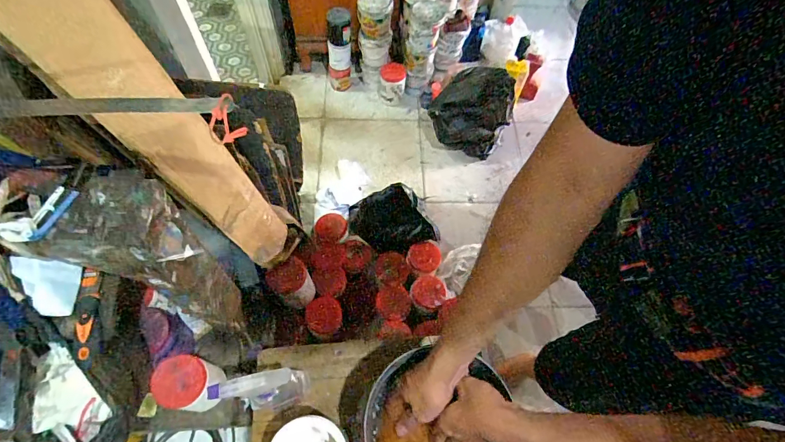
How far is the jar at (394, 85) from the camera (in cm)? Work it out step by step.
Opposite edges: (394, 62), (391, 103)
Actual size ≈ 17.3 cm
Apparent size = √((394 - 391)² + (103 - 62)²) = 41 px
Focal length ≈ 400 px
Depth = focal length × actual size / apparent size = 400 × 17.3 / 41 = 168.8 cm
